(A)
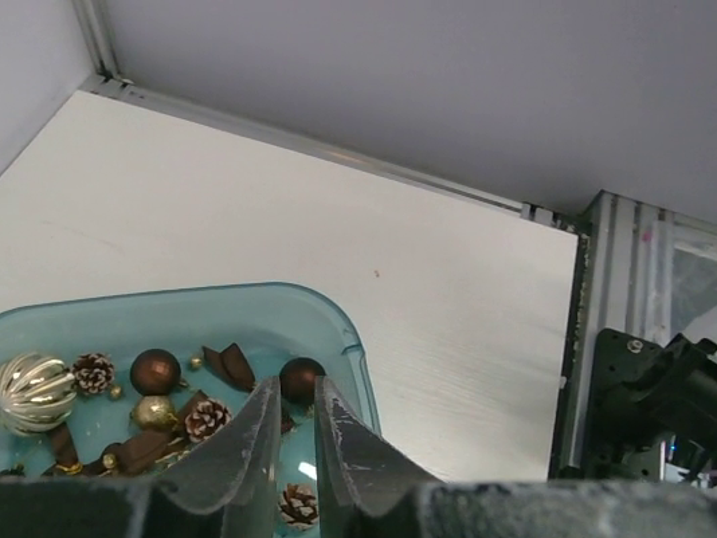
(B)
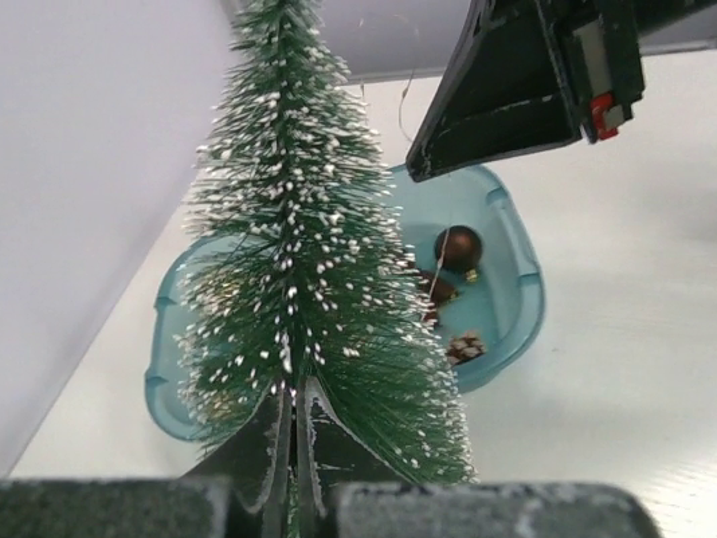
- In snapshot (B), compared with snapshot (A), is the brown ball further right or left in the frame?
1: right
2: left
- 1
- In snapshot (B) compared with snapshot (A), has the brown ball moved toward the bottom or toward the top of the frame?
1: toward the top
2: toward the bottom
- 1
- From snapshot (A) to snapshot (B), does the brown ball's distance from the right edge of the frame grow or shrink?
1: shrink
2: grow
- 1
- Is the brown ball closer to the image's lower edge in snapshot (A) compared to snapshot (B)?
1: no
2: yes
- 2
